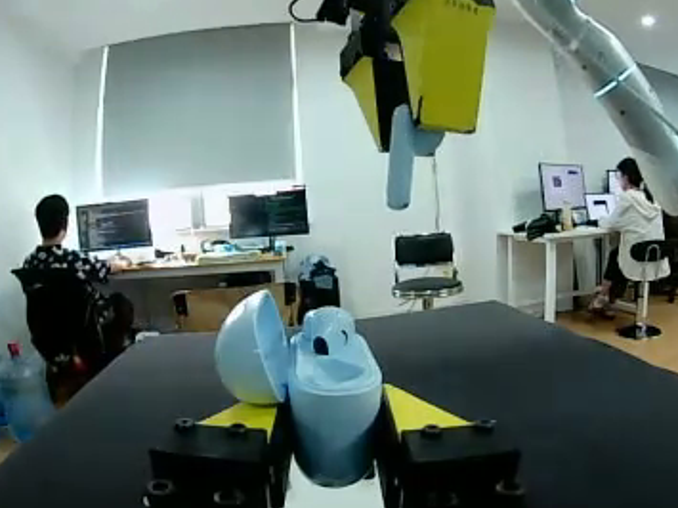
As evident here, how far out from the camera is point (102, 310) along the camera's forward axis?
74.74 inches

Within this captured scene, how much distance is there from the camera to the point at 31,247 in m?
2.141

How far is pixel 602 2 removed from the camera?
2.102 metres

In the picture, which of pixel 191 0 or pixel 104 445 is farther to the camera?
pixel 191 0

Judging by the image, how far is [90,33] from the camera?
231.2 cm

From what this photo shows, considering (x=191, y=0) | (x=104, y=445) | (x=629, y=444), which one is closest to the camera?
(x=629, y=444)

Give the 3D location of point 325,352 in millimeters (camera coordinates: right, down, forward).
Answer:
(-4, 27, 109)

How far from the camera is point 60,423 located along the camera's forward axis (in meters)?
0.326

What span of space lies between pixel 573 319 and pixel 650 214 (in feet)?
3.470

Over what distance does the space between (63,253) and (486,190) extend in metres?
2.826

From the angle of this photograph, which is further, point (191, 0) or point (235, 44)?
point (235, 44)

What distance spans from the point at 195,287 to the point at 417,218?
5.505 feet

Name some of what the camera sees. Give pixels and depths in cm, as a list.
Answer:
- case (327, 390): 9.9 cm
- light blue earbud (403, 163): 11.5 cm

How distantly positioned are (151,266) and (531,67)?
125.68 inches

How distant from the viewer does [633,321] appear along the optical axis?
2.367 metres

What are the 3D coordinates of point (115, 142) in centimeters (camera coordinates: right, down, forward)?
(-177.0, -87.1, 275.0)

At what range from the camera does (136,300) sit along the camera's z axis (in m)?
2.659

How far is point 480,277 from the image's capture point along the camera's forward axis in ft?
9.700
